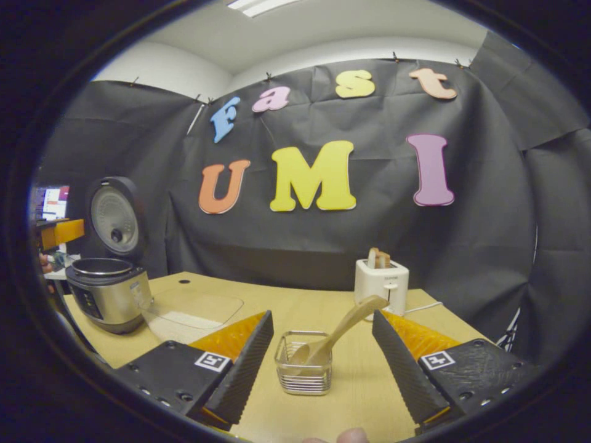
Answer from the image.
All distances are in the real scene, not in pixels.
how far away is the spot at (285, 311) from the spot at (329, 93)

My estimate is 111 centimeters.

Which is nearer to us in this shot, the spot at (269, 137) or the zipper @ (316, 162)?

I'd need a view that shows the zipper, and this one doesn't.

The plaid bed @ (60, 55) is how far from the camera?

I'd need a view that shows the plaid bed, and this one doesn't.

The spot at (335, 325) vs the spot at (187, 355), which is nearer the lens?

Going with the spot at (187, 355).

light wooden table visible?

Yes.

